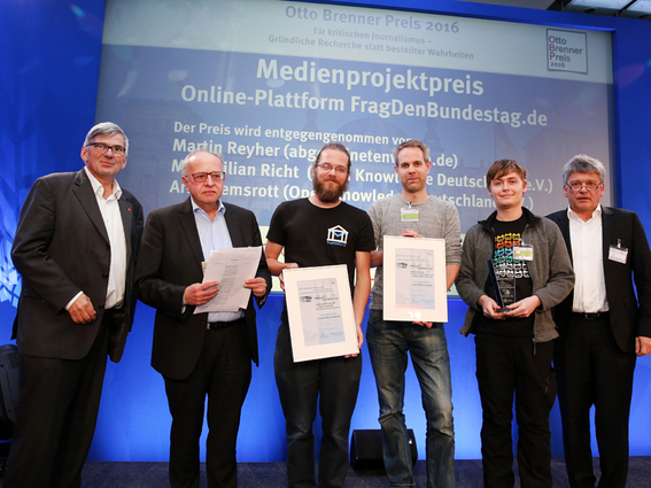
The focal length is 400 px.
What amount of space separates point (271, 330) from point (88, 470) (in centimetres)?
159

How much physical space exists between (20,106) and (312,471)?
10.8 ft

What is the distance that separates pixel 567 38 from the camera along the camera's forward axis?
3744mm

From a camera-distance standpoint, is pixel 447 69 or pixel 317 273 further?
pixel 447 69

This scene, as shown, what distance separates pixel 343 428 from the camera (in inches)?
81.8

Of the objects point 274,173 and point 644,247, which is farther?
point 274,173

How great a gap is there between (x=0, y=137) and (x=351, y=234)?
276 centimetres

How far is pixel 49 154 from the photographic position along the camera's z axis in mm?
3079

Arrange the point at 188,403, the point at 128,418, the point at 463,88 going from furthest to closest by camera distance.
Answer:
the point at 463,88, the point at 128,418, the point at 188,403

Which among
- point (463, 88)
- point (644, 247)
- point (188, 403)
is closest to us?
point (188, 403)

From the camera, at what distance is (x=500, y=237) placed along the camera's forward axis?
235 cm

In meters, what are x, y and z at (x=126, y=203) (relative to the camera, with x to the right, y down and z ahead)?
(-1.09, -0.22, 2.21)

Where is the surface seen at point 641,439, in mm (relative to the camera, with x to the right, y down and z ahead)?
(2656, 1642, 3390)

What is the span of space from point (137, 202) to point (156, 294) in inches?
28.1

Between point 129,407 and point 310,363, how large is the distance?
72.3 inches

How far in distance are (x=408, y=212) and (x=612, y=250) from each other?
50.4 inches

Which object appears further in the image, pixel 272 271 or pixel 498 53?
pixel 498 53

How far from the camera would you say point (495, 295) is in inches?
89.5

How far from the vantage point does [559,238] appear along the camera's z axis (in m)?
2.34

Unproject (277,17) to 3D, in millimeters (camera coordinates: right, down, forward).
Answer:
(-415, -1946, 3455)

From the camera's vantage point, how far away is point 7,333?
290 centimetres

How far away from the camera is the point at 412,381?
3.30 metres

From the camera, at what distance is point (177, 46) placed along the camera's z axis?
3.33 meters
